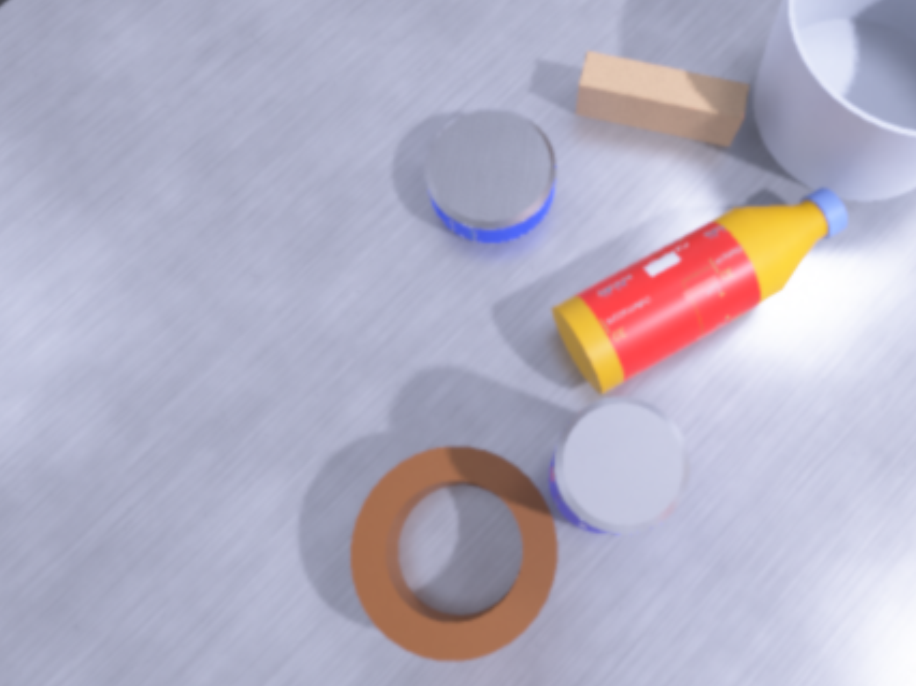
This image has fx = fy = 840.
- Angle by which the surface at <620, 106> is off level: 90 degrees
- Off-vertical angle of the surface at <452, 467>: 90 degrees
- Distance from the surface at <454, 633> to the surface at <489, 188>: 26 centimeters
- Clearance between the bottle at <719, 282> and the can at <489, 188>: 6 centimeters
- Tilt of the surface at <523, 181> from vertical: 90 degrees
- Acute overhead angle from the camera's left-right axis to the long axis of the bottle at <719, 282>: 28 degrees
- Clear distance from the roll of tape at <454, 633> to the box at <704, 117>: 24 centimeters
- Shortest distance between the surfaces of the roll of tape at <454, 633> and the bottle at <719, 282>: 7 centimeters
